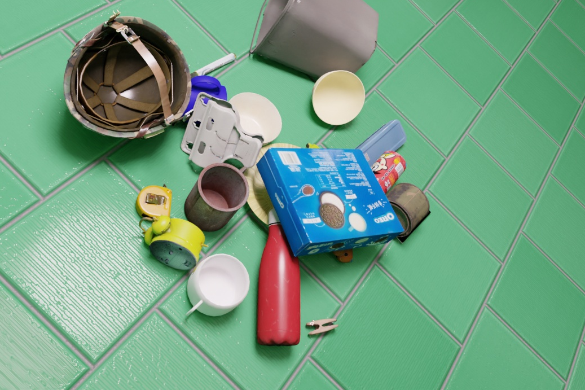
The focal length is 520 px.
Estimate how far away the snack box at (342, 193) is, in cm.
95.5
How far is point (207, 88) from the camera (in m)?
0.94
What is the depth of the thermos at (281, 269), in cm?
89.9
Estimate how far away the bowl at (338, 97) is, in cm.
114.2
